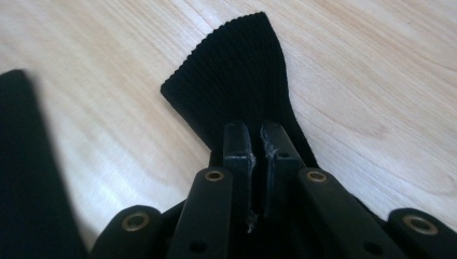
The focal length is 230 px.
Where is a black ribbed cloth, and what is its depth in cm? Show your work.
Position in the image: (225, 86)
Opposite edges: (187, 120), (287, 89)
Span in pixels = √((287 − 187)² + (120 − 89)²) = 105 px
Actual span ≈ 5.0 cm
Distance from the camera = focal length × actual span / span in pixels = 230 × 5.0 / 105 = 11.0 cm
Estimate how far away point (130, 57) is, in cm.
13.5
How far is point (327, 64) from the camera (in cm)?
13.1
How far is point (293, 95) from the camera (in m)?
0.127
